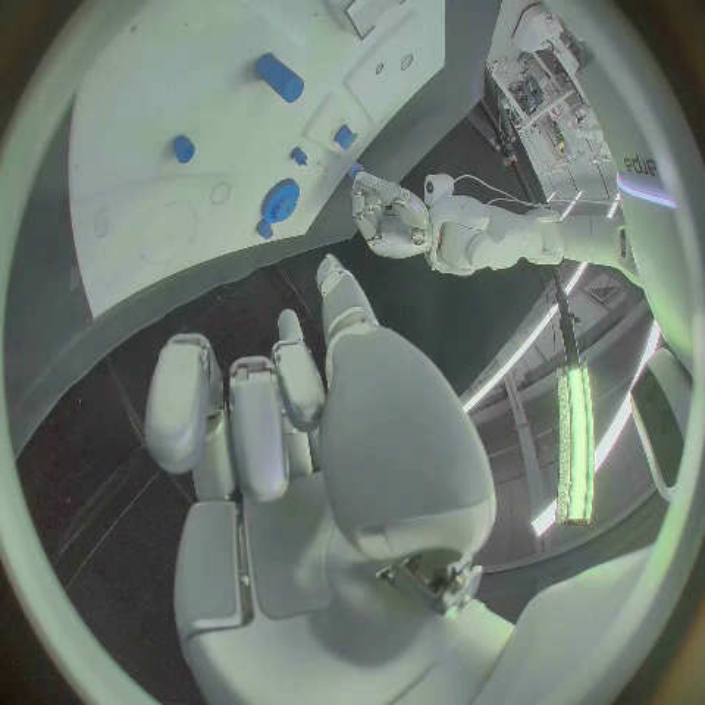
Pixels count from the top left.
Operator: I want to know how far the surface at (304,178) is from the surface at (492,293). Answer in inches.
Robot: 48.4 inches
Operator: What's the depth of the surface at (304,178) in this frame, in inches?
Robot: It's 9.9 inches away.
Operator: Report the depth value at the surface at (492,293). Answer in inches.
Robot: Close to 39.6 inches.
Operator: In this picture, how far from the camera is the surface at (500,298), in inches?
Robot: The depth is 39.8 inches.
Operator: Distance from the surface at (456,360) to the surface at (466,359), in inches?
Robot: It comes to 3.0 inches.
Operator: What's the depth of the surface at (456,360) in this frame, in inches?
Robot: 45.4 inches or so.
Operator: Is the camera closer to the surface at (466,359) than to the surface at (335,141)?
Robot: no
